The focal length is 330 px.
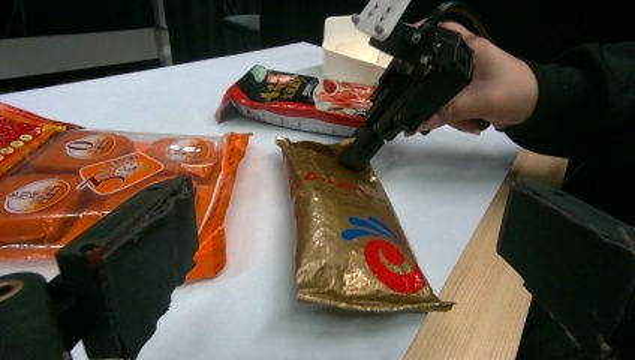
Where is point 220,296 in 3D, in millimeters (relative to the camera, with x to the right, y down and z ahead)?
(-58, 70, 195)

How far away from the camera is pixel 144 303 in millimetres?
69

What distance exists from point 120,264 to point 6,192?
232mm

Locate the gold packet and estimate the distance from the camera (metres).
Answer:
(352,225), 0.216 metres

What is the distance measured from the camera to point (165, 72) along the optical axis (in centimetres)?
49.3

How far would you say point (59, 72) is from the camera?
1.470 meters

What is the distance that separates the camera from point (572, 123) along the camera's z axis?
0.970ft

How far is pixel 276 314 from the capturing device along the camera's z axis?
0.622ft

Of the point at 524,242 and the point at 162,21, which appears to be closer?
the point at 524,242

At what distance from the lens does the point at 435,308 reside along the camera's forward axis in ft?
0.621

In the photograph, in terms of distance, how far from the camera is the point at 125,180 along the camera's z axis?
0.769 feet

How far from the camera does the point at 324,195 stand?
0.234 m

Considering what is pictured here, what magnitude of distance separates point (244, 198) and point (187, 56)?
2.430 meters

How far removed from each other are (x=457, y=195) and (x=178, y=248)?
284mm

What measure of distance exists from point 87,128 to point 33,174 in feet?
0.375

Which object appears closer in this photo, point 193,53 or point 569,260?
point 569,260

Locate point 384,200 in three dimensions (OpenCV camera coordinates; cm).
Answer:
(5.2, 1.6, 25.6)

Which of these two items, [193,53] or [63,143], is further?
[193,53]
